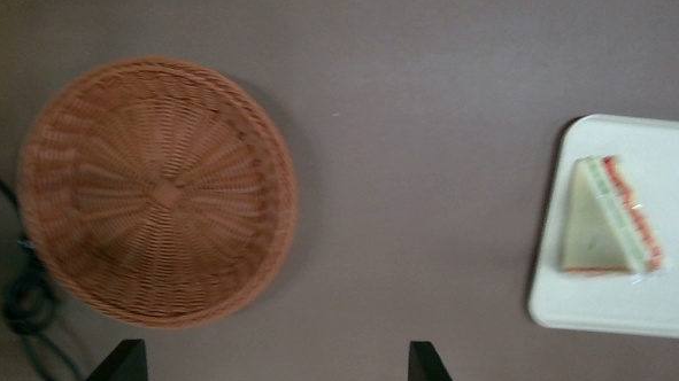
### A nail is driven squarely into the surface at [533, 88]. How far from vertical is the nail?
0°

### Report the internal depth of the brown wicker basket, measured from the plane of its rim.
4 centimetres

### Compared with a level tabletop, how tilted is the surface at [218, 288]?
51°

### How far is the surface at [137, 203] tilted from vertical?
89°

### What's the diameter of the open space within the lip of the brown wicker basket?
28 centimetres

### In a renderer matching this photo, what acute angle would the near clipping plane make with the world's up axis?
80°

